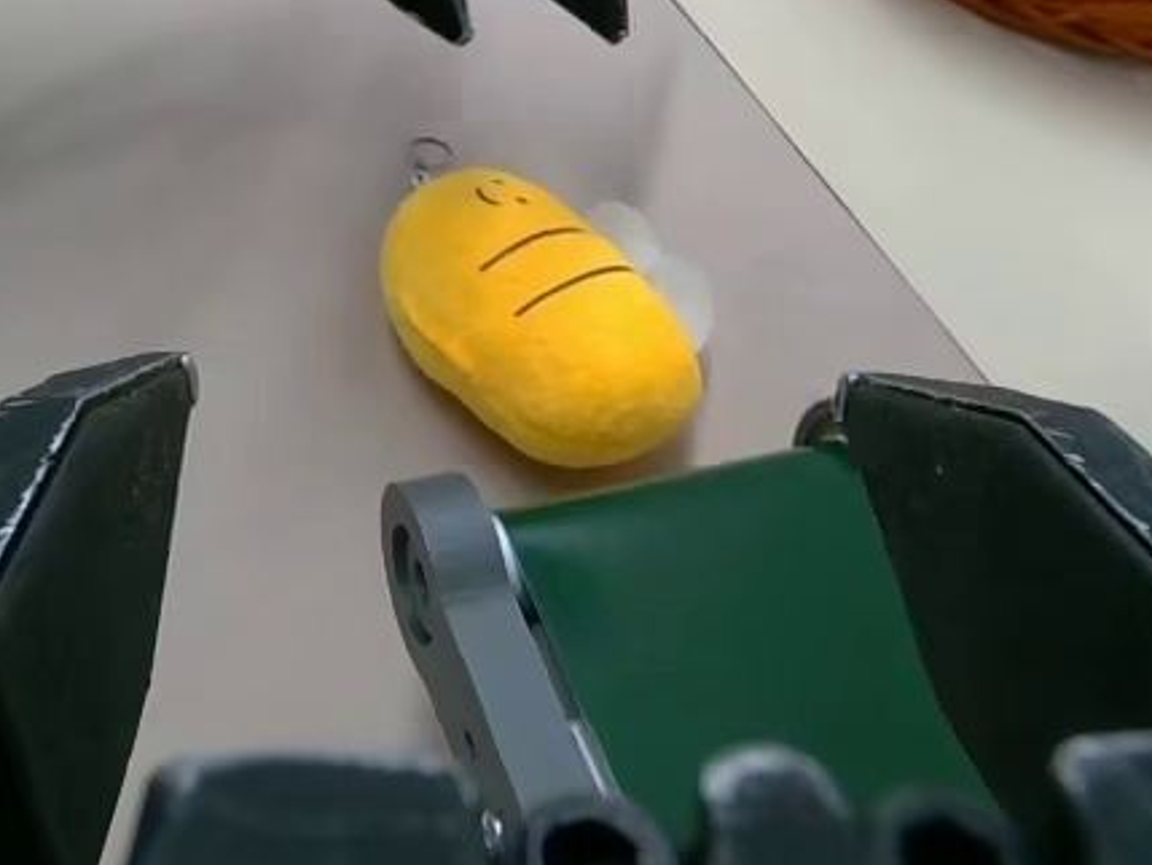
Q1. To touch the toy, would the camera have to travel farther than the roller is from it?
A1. yes

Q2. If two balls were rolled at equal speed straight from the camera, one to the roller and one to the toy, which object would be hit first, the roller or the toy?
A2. the roller

